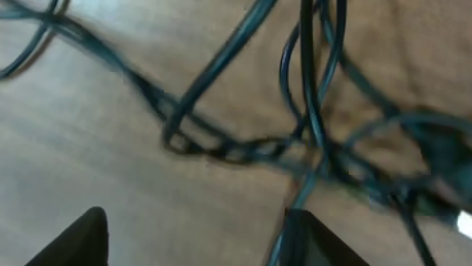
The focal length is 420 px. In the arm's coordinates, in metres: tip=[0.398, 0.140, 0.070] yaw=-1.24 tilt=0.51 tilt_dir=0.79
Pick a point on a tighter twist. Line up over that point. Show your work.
Tighter twist: at (236, 152)
Going straight down, the gripper lands at: (248, 165)
Gap right in the image ≈ -0.004 m
Gap up in the image ≈ 0.006 m
Image right, in the arm's axes = (cos(yaw), sin(yaw)) = (cos(-1.24), sin(-1.24)) = (0.325, -0.946)
Image up, in the arm's axes = (-sin(yaw), cos(yaw)) = (0.946, 0.325)
Move = gap right × image right + gap up × image up = -0.004 × (0.325, -0.946) + 0.006 × (0.946, 0.325) = (0.004, 0.006) m
Target = tip + move = (0.398, 0.140) + (0.004, 0.006) = (0.402, 0.146) m
Length of the move = √(0.004² + 0.006²) = 0.007 m
Lined up to begin with (within 0.02 m)? 0.007 < 0.02, so yes
